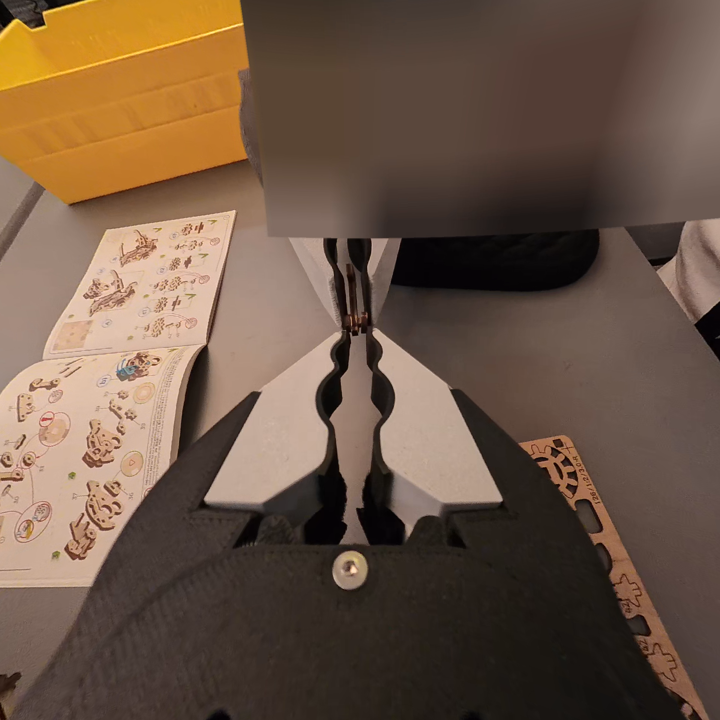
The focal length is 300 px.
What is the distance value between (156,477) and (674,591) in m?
0.271

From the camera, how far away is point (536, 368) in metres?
0.191

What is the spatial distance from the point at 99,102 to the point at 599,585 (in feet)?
1.445

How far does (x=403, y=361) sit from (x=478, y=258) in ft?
0.471

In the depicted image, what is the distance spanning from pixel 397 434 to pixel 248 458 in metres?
0.038

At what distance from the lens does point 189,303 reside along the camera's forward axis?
25.0 cm

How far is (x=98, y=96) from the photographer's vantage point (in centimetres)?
26.5

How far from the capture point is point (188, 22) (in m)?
0.367

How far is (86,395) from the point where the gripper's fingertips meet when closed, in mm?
198

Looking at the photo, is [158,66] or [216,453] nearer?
[216,453]

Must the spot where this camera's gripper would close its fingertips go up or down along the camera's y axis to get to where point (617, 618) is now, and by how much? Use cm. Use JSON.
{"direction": "down", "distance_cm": 5.5}

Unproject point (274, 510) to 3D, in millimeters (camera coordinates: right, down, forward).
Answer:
(-18, 32, 65)

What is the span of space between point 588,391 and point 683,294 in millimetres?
115

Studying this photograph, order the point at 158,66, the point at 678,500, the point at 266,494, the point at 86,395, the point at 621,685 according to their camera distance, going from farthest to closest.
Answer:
the point at 158,66 → the point at 86,395 → the point at 678,500 → the point at 266,494 → the point at 621,685

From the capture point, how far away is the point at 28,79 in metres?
0.344

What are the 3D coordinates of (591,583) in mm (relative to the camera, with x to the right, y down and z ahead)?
(40, 38, 52)

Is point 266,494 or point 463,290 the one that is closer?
point 266,494

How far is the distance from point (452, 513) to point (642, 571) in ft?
0.500

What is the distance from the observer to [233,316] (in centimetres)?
24.2

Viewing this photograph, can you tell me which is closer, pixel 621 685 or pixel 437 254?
pixel 621 685

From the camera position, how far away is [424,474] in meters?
0.070

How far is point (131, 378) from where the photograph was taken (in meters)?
0.209

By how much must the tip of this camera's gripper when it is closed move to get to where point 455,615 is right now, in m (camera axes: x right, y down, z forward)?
(0.015, 0.052, -0.108)

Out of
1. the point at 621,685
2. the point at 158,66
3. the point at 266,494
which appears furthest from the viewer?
the point at 158,66

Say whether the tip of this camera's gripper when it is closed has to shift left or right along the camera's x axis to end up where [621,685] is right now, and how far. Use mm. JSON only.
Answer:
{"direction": "right", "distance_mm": 34}

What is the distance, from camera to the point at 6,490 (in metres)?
0.190

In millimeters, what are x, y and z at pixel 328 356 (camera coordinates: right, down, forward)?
(-12, -1, 112)
